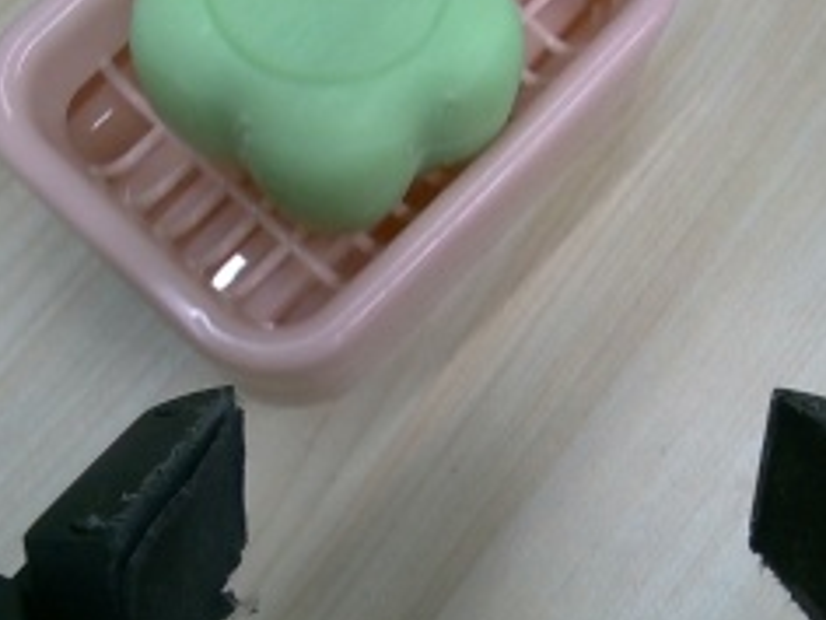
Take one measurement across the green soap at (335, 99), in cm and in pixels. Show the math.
Actual size ≈ 5.9 cm
Edge pixels: (152, 99), (512, 99)
Apparent size = 512 - 152 = 360 px
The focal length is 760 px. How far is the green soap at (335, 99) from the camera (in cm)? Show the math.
Distance from the camera = focal length · actual size / apparent size = 760 · 5.9 / 360 = 12.5 cm
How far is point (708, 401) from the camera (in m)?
0.166
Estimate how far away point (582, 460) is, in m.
0.162
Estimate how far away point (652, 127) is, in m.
0.174
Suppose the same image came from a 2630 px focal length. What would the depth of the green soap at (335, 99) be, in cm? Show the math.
Distance from the camera = focal length · actual size / apparent size = 2630 · 5.9 / 360 = 43.1 cm
